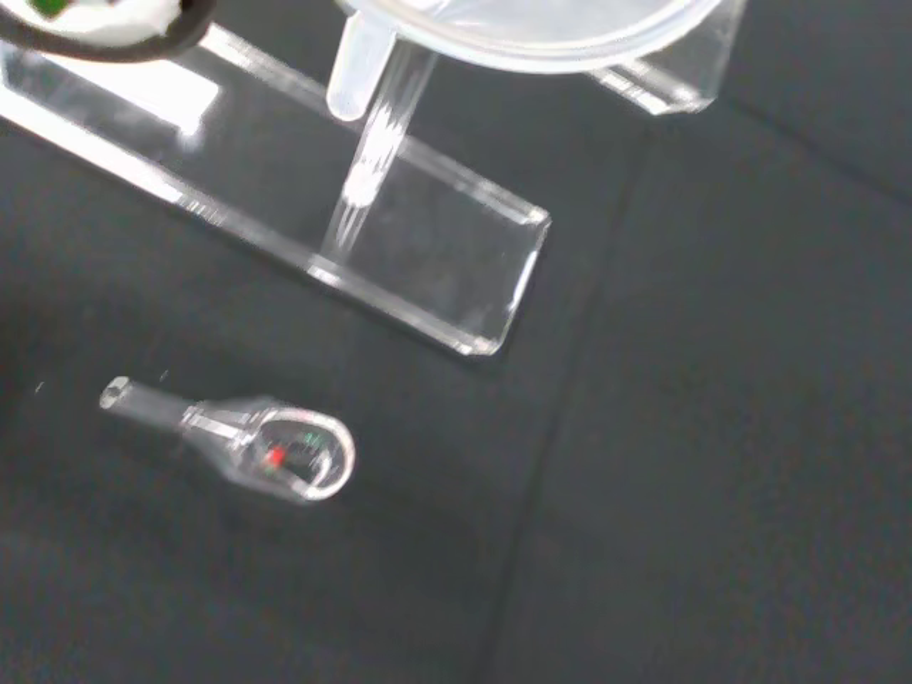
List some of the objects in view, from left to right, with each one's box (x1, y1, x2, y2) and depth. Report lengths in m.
1. clear acrylic stand: [0, 26, 550, 355]; 0.447 m
2. clear acrylic stand: [590, 0, 747, 115]; 0.295 m

